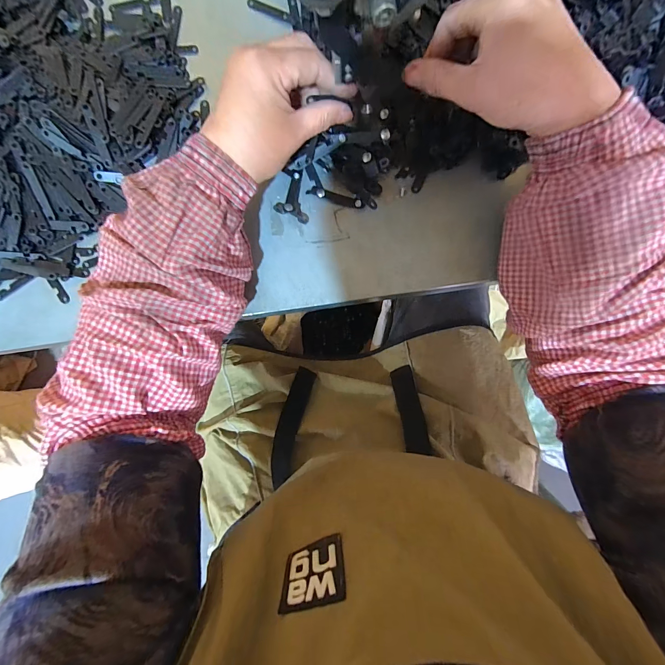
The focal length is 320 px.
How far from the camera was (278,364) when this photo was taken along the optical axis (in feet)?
1.717

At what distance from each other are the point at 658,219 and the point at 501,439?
29.9 centimetres

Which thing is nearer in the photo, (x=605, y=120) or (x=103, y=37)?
(x=605, y=120)

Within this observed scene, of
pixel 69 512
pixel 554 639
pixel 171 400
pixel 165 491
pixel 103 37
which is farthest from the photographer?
pixel 103 37

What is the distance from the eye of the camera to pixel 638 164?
193 mm

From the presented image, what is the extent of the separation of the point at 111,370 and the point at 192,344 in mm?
55

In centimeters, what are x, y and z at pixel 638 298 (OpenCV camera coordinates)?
(21.9, -2.4, 23.0)

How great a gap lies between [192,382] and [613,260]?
32.3 centimetres

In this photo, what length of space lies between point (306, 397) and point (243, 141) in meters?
0.356

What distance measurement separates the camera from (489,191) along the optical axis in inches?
11.79

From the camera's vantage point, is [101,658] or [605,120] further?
[605,120]

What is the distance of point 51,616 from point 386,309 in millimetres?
519

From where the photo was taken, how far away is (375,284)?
0.980 ft

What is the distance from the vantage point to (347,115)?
26.1 cm

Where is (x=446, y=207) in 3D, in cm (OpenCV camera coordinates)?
(10.8, -11.8, 30.4)

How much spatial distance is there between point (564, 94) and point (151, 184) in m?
0.278

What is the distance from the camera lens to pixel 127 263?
0.774ft

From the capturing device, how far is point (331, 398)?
0.479 metres

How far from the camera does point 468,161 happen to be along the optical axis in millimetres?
298

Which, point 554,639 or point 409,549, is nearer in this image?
point 554,639

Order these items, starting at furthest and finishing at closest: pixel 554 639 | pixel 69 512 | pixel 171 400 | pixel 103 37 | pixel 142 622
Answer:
pixel 103 37, pixel 171 400, pixel 69 512, pixel 142 622, pixel 554 639

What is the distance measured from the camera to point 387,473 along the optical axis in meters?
0.254

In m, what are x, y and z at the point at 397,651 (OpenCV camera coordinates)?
(0.028, 0.136, 0.137)
